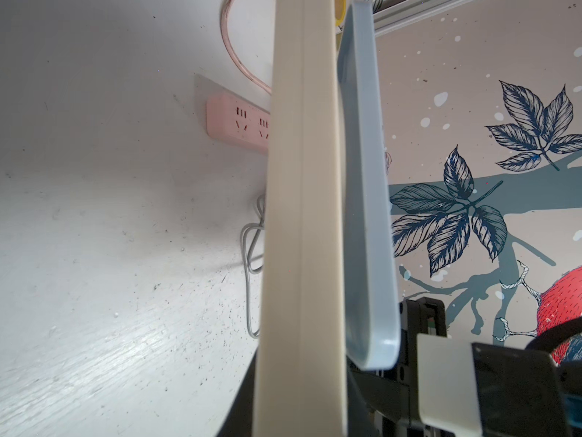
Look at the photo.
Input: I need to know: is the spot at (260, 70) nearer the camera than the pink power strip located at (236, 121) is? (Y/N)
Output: N
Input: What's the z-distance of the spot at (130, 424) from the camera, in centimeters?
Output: 21.0 cm
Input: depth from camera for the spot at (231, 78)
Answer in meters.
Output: 0.310 m
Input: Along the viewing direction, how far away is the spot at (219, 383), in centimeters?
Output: 29.2 cm
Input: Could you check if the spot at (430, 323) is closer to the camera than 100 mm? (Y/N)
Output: N
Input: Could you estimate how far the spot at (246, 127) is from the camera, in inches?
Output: 11.6 in
